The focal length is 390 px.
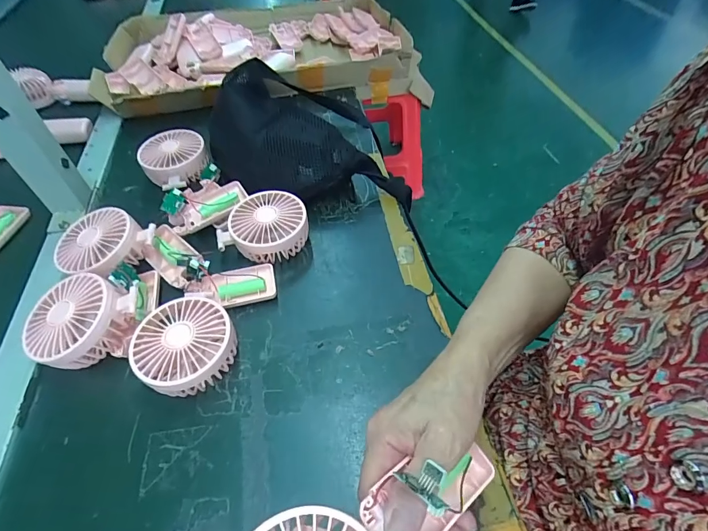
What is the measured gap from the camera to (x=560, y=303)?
326 mm

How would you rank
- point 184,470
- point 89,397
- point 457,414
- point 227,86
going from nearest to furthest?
point 457,414
point 184,470
point 89,397
point 227,86

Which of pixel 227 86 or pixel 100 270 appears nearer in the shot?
pixel 100 270

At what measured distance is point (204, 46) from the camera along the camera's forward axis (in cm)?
72.8

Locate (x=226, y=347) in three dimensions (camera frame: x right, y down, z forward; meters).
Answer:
(-0.112, 0.072, 0.338)

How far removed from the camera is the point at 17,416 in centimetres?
34.5

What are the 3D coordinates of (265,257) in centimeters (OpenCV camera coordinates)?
(-9.8, -0.9, 43.3)

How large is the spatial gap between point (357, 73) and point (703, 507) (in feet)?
2.267

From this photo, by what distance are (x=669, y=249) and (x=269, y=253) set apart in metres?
0.339

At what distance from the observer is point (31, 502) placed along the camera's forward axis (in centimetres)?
30.4

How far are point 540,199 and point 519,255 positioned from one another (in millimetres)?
1493

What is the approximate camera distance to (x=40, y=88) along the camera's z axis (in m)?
0.703

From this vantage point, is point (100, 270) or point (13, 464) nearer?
point (13, 464)

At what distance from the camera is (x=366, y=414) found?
1.107 ft

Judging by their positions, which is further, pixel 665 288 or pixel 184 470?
pixel 184 470

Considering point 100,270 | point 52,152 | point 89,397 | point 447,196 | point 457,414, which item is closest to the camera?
point 457,414

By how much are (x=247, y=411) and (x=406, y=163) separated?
1.357 meters

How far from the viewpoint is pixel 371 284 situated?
0.420 m

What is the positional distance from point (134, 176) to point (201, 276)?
0.865 ft

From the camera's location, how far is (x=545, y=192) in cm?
166.0

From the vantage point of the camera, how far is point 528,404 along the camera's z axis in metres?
0.344

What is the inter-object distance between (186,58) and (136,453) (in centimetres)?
68.5

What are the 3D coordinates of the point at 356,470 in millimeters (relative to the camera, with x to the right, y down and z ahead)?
(2, 165, 312)
